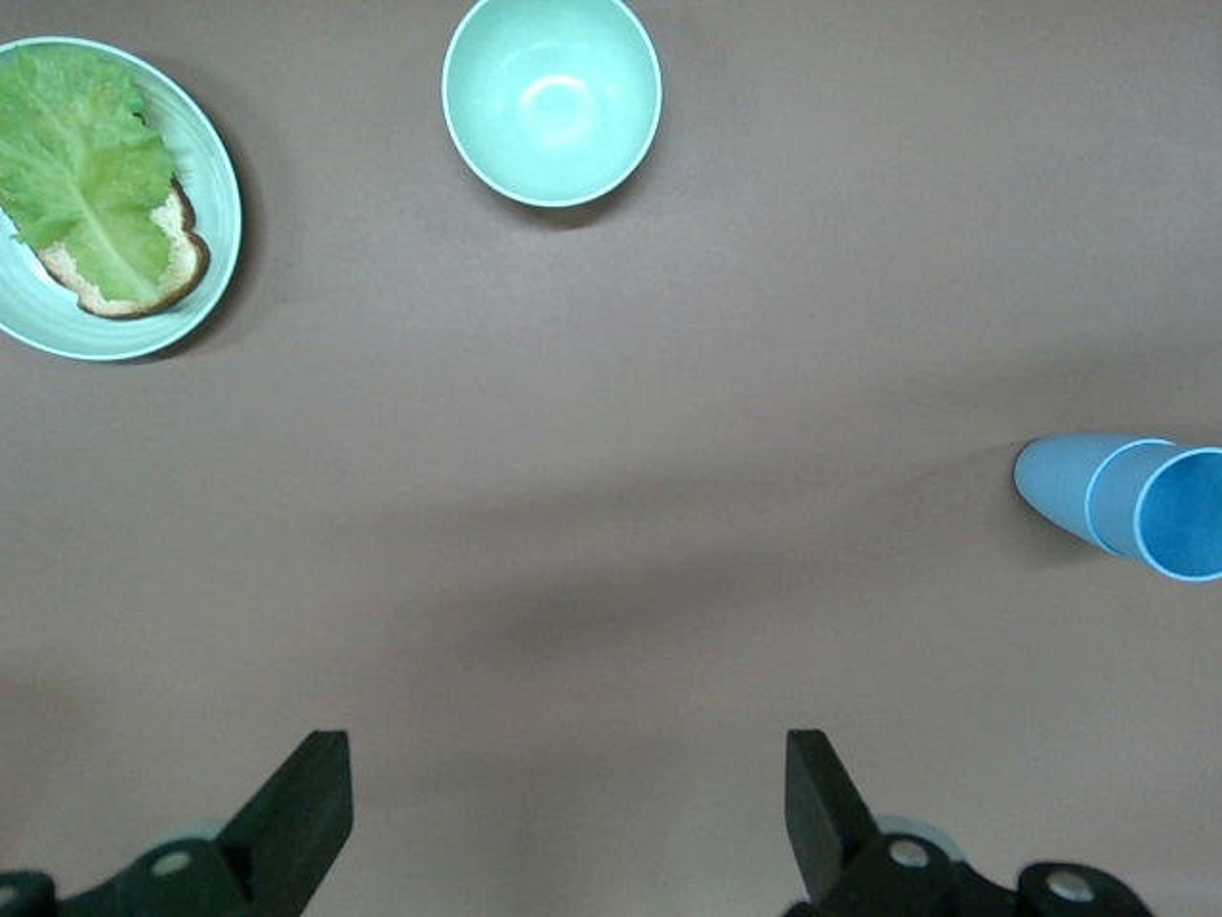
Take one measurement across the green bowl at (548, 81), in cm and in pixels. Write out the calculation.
Real size ≈ 13.6 cm
Opposite edges: (443, 103), (659, 103)
Apparent size = 659 - 443 = 216 px
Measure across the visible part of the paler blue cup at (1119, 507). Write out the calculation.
Real size ≈ 7.7 cm
Opposite edges: (1113, 553), (1129, 436)
Apparent size = √((1129 - 1113)² + (553 - 436)²) = 118 px
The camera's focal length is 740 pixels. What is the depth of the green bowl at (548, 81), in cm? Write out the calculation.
Distance from the camera = focal length · real size / apparent size = 740 · 13.6 / 216 = 46.6 cm
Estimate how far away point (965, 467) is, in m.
0.562
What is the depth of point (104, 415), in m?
0.523
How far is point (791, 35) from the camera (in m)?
0.498
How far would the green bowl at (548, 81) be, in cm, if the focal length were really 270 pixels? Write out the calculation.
Distance from the camera = focal length · real size / apparent size = 270 · 13.6 / 216 = 17.0 cm
